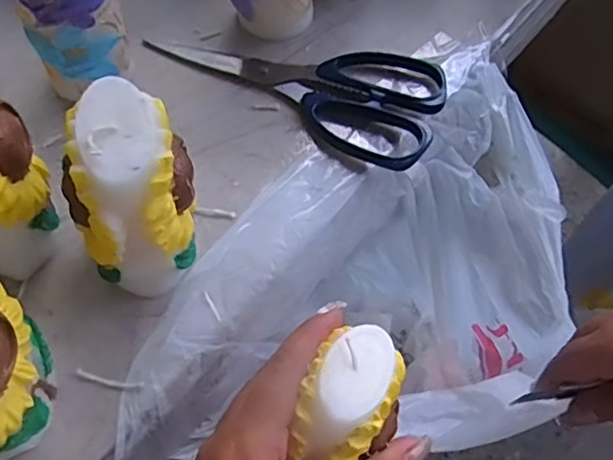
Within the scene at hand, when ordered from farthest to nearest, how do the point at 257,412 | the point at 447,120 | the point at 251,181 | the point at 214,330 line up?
the point at 447,120 → the point at 251,181 → the point at 214,330 → the point at 257,412

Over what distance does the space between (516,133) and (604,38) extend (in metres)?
0.313

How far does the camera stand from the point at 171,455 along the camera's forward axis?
300 millimetres

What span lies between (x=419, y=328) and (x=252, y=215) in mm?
281

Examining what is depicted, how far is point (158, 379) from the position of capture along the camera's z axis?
278 millimetres

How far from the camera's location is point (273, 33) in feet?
1.233

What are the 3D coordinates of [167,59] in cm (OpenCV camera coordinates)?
(-8.6, -10.5, 37.3)

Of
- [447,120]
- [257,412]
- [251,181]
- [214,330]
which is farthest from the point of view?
[447,120]

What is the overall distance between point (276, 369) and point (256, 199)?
0.104 meters

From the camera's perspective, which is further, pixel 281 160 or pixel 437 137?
pixel 437 137

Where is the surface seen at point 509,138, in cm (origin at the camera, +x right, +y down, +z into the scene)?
(13.5, -6.1, 40.4)

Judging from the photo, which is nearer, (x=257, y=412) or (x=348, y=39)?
(x=257, y=412)

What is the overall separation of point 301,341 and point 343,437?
0.044 meters

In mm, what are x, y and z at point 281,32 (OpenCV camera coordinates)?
(-15, -122, 376)

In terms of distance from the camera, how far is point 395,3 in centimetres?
40.5

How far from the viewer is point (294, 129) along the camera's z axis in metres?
0.347

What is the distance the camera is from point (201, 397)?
0.984ft

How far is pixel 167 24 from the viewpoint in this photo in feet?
1.288

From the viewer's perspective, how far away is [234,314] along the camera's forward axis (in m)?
0.298

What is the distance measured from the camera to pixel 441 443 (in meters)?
0.360

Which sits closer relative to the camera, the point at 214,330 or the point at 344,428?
the point at 344,428

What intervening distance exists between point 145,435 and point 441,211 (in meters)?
0.234

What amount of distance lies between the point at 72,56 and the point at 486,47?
24.8 cm
